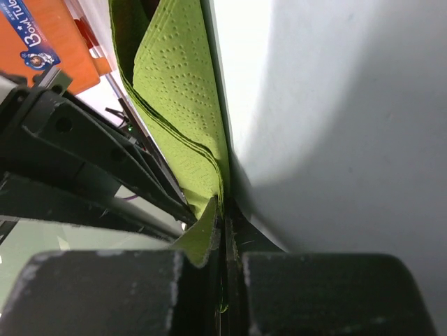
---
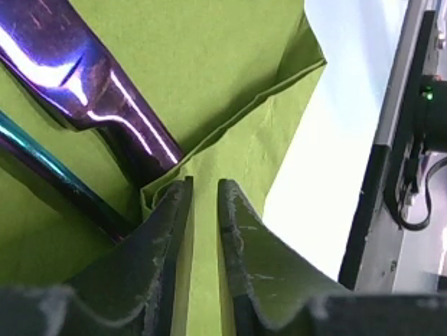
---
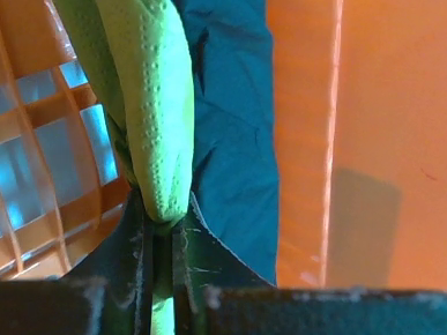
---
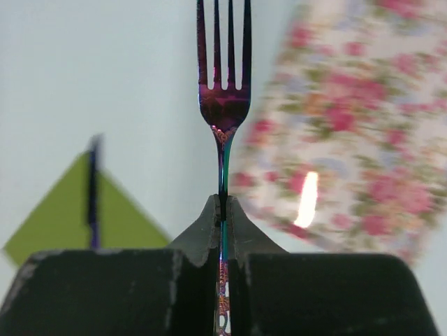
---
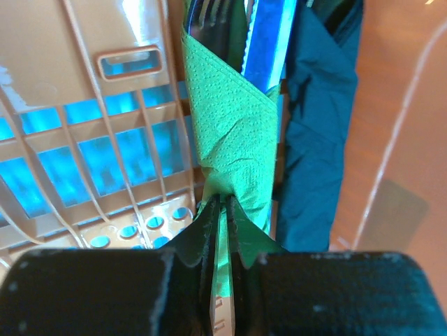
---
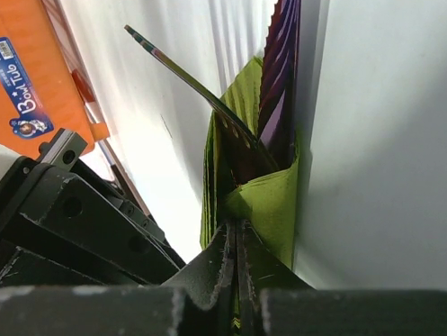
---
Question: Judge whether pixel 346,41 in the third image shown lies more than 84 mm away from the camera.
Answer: Yes.

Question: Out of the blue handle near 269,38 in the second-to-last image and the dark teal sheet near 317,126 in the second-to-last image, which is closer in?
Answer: blue handle

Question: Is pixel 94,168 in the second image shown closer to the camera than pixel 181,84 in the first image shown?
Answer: No.

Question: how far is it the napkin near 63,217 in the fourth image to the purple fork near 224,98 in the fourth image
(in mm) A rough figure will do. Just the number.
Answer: 324

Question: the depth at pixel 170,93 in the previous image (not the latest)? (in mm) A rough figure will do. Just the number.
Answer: 135

